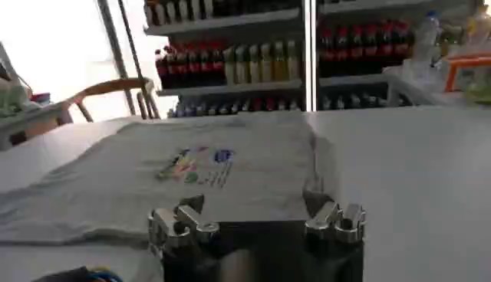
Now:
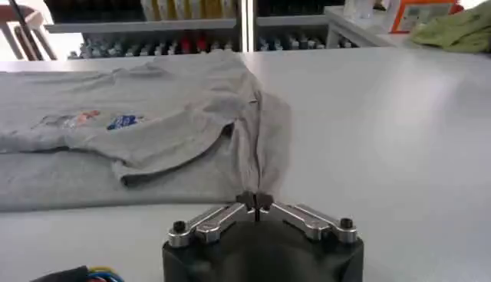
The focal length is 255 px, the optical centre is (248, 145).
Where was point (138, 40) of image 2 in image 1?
[219, 100]
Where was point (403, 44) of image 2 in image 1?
[456, 102]
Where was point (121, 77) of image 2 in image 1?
[212, 131]
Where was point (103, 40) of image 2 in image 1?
[193, 100]
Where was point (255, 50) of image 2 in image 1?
[318, 106]
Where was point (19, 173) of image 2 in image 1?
[156, 189]
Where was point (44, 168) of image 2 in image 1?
[169, 187]
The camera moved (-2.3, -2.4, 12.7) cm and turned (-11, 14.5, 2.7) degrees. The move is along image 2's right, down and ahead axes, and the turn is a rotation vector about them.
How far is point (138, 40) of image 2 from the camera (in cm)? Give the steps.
Same point in image 1: (219, 100)
Lens distortion: small
Without the rotation = (219, 100) rotated by (11, -14.5, -2.7) degrees = (143, 45)
Disparity in x = 143 - 138 = 5 px, too small to triangulate
Depth by eye ≈ 140.6 cm
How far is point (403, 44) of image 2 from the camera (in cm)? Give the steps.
Same point in image 1: (456, 102)
Lens distortion: small
Without the rotation = (456, 102) rotated by (11, -14.5, -2.7) degrees = (369, 52)
Disparity in x = 369 - 403 = -34 px
Pixels from centre = 369 - 248 = 121 px
Depth = (focal length × move right - pixels from centre × move ahead) / disparity = (255 × (-2.3) - 121 × 12.7) / (-34) = (-586.5 - 1536.7) / (-34) = -2123.2 / (-34) = 62.4 cm
